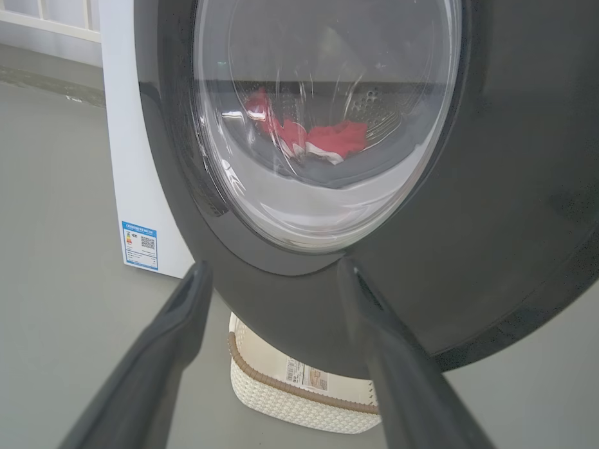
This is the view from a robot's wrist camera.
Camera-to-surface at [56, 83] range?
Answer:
1000 mm
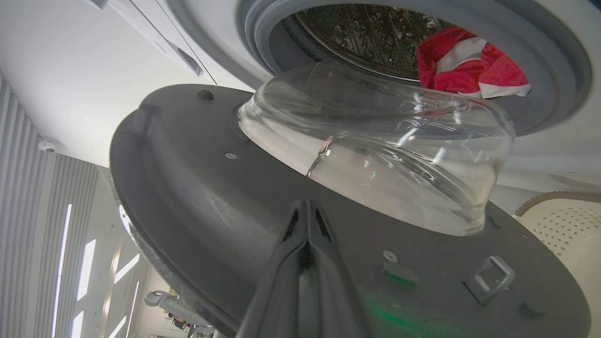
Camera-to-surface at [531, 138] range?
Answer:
299 mm
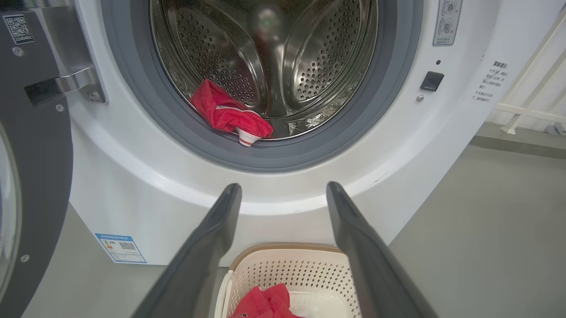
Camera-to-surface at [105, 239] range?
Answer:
397 mm
